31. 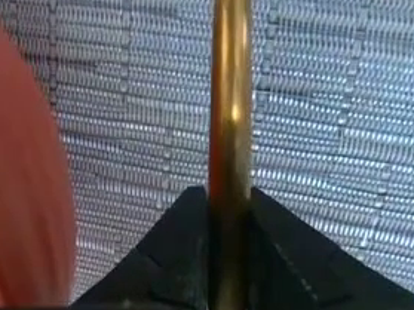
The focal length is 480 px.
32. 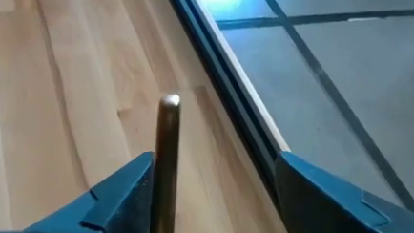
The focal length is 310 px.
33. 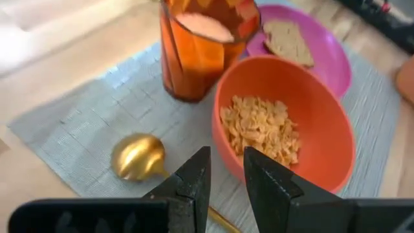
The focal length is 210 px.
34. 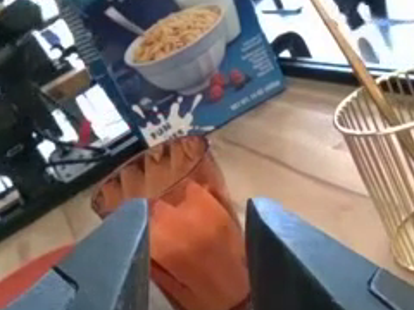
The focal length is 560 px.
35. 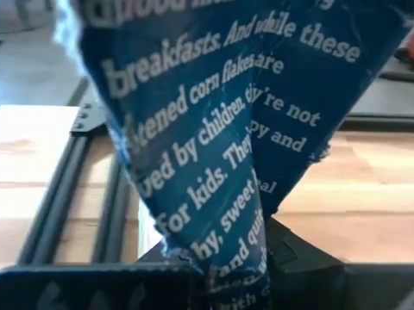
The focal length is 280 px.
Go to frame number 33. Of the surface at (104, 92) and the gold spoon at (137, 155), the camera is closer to the gold spoon at (137, 155).
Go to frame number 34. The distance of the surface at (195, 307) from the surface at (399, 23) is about 122.0 inches.
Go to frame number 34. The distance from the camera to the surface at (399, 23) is 125.9 inches.
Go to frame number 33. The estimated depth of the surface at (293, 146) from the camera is 9.7 inches.
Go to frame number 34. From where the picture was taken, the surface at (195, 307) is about 16.1 inches away.
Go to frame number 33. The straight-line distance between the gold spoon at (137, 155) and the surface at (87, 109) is 3.0 inches.
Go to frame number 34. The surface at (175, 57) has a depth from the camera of 29.3 inches.
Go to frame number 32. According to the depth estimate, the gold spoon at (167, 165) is 3.5 inches from the camera.
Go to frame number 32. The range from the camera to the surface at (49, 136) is 9.4 inches.
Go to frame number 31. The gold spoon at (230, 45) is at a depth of 3.5 inches.
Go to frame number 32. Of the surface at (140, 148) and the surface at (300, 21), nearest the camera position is the surface at (140, 148).
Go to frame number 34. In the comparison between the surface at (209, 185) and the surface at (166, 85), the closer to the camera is the surface at (209, 185).
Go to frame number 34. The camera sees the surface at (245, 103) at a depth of 31.6 inches.
